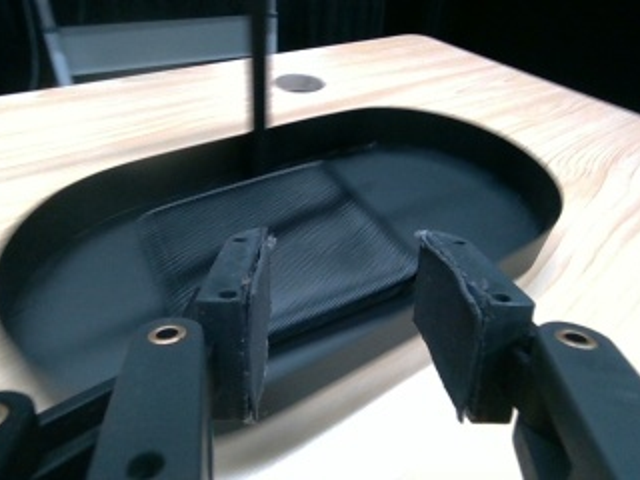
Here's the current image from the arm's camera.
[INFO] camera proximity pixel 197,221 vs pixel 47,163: Pixel 197,221
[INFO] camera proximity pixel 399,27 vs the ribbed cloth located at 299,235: The ribbed cloth located at 299,235
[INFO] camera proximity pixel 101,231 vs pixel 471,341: Pixel 471,341
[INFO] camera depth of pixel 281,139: 27.8 centimeters
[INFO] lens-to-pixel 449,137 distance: 31.3 centimeters
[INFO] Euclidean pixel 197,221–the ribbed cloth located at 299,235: 5.3 centimeters
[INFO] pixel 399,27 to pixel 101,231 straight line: 151.4 centimeters
